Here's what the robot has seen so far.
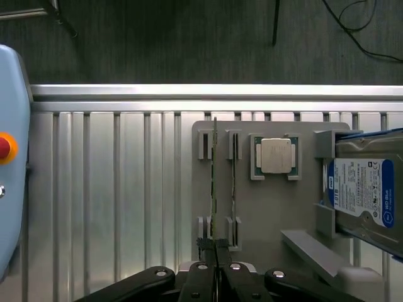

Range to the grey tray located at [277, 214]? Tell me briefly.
Looks like 32.0 cm.

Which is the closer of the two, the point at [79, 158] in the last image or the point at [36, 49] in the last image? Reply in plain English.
The point at [79, 158] in the last image, by the look of it.

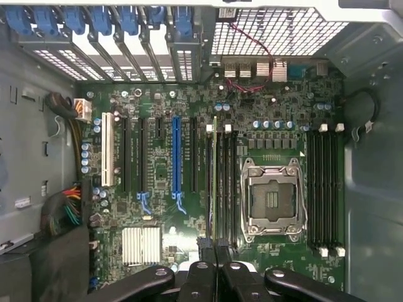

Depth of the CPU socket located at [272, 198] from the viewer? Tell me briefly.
The CPU socket located at [272, 198] sits about 30.4 cm away.

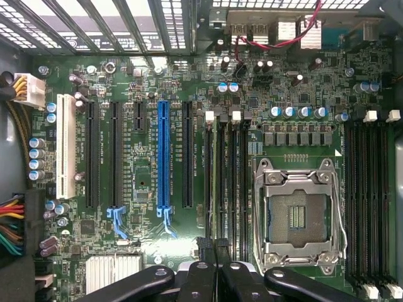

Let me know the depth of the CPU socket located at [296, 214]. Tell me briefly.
Close to 21.8 cm.

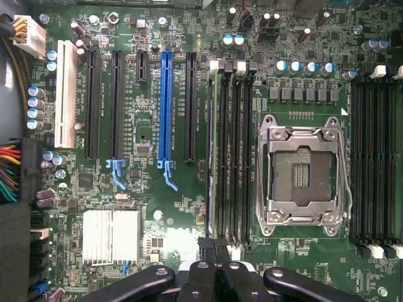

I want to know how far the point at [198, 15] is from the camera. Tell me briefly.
It's about 21.5 cm away.

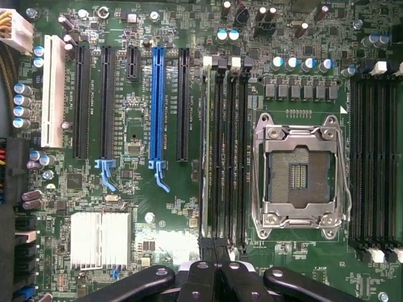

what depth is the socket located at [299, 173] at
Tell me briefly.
Close to 20.4 cm.

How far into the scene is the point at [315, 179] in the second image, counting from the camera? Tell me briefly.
I'd estimate 30.7 cm.

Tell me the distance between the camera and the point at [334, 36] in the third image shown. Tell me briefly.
It's about 21.5 cm away.

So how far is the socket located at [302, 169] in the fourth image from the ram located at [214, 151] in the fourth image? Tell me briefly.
About 7.8 cm apart.

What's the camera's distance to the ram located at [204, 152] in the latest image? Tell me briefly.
Roughly 19.4 cm.

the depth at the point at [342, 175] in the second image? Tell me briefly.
I'd say 30.9 cm.

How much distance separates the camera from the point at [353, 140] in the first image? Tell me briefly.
25.8 cm from the camera.

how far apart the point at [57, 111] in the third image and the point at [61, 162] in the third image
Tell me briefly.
Roughly 4.2 cm.

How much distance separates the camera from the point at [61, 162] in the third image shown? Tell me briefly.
Approximately 20.3 cm.

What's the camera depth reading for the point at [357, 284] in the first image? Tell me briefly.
It's 18.4 cm away.

